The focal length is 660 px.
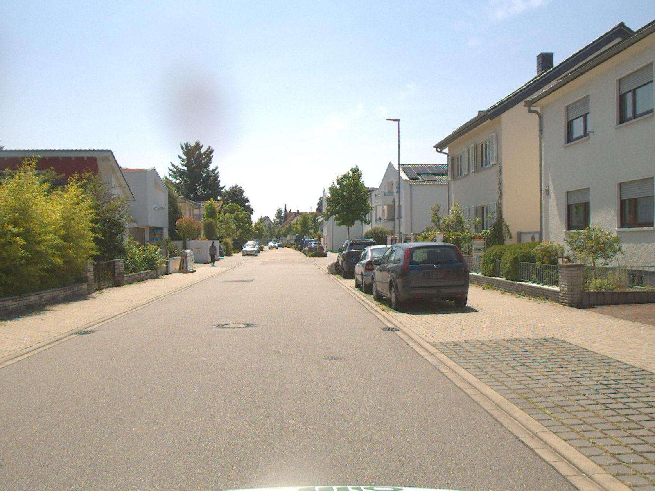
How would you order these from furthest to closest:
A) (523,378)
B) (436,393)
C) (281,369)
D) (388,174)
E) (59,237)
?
(388,174) > (59,237) > (281,369) > (523,378) > (436,393)

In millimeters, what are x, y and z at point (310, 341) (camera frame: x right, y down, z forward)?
(-279, 1498, 10771)

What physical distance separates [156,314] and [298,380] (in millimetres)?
8712

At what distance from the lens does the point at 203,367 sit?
8.51m

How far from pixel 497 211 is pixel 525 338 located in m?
19.2

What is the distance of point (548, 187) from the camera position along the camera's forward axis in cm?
2432

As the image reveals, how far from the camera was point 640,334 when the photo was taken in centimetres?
1088

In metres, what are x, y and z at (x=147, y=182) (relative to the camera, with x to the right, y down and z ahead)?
(-13.65, -4.57, 49.87)

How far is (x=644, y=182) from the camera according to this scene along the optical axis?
17.6 metres

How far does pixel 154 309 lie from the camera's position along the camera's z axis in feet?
55.0

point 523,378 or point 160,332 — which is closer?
point 523,378

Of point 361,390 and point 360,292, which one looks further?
point 360,292

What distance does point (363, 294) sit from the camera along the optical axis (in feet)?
69.0

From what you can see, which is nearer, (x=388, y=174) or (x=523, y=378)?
(x=523, y=378)

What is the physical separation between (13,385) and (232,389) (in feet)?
8.74

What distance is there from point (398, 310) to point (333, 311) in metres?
1.72

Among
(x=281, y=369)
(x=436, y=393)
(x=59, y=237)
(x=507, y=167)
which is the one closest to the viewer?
(x=436, y=393)

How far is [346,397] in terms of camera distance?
696 cm

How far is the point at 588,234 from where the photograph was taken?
17902 mm

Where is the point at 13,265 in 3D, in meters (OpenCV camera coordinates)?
(-7.03, 0.42, 14.67)

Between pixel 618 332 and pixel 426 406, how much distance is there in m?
6.00

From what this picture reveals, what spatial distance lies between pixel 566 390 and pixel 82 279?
16769mm

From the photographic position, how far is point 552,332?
1133 centimetres
